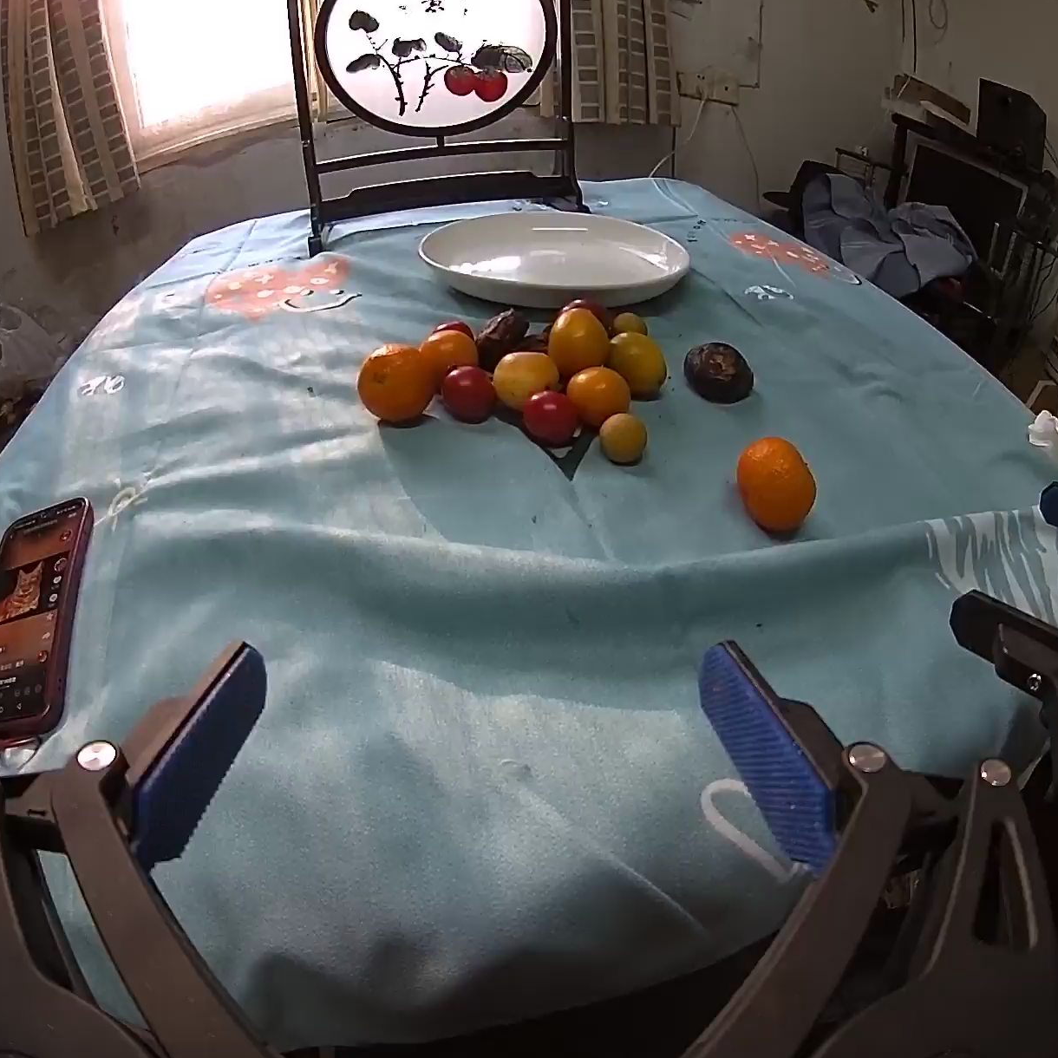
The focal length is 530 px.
Q: The light blue cloth at column 482, row 808 or the small red tomato at column 468, row 389: which one is nearer the camera?
A: That's the light blue cloth.
Q: What's the range from the camera to the big orange at column 776, row 484?
A: The depth is 21.6 cm.
Q: Teleop here, how wide is the small red tomato at column 468, row 389 so I can set the jaws?
A: 3.1 cm or so.
Q: depth from camera for the phone at column 44, row 542
A: That's 24.1 cm.
Q: How far does the white oval plate at column 545, row 260 lie from the point of view of this shot?
A: About 50.0 cm.
